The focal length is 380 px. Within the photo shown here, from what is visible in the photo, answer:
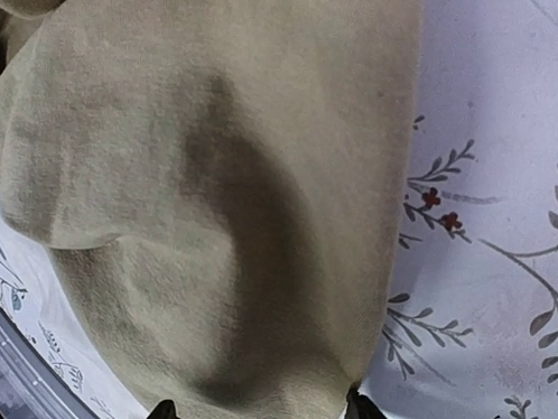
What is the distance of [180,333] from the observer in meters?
0.092

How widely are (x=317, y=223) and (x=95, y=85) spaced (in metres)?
0.059

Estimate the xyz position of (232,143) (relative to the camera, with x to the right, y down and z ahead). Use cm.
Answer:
(-1.0, -1.4, 7.9)

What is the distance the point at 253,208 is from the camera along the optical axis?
0.268ft

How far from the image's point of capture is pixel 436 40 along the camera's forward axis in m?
0.065

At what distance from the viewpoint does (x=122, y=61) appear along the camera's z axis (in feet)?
0.247

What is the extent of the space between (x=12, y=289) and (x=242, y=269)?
0.230 meters

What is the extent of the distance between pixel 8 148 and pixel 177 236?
53 mm

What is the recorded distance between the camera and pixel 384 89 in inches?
2.46

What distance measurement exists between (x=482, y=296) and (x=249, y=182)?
0.187ft

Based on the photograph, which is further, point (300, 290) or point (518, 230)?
point (300, 290)

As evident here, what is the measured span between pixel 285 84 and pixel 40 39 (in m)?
0.060

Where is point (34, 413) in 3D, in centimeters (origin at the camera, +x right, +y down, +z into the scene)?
(-28.6, 24.1, 34.0)

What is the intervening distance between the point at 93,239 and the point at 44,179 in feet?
0.067

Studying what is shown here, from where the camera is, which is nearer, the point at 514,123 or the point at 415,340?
the point at 514,123

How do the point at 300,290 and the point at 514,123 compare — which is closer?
the point at 514,123

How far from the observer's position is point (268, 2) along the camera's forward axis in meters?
0.064

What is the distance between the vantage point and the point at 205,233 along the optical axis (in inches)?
3.18

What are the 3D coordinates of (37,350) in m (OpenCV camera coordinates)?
(-0.181, 0.106, 0.235)

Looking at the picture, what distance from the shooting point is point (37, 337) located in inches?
8.79

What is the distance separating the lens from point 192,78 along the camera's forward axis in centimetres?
7.6
